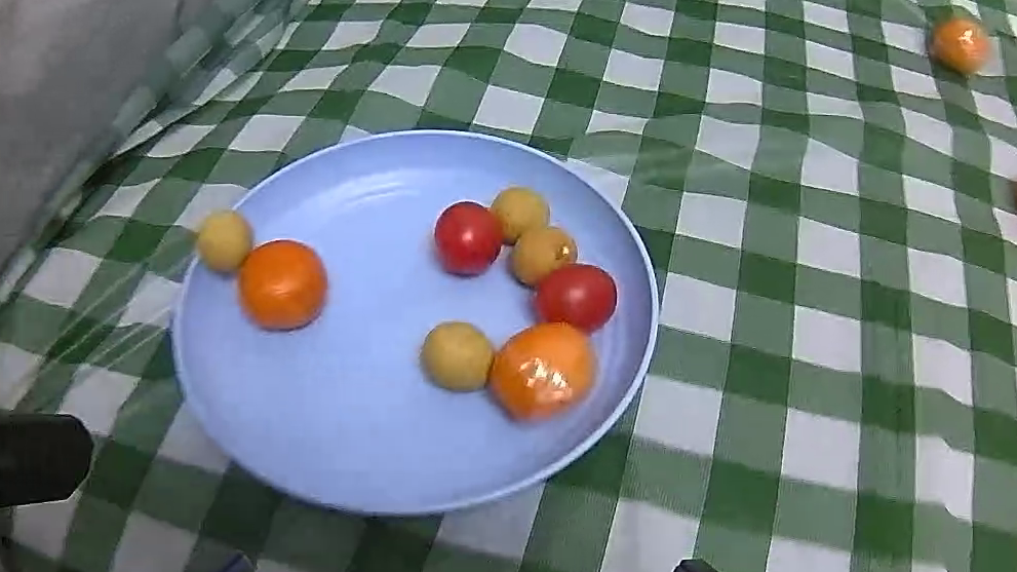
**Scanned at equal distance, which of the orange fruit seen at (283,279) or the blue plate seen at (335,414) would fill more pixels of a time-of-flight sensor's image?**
The blue plate.

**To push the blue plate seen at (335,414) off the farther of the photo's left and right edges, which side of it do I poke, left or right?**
Left.

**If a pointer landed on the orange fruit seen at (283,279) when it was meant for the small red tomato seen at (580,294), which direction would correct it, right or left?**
Right.

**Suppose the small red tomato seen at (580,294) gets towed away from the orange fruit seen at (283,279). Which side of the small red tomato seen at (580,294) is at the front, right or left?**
Right.

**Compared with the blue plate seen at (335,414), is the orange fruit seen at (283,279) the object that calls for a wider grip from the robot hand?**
No.

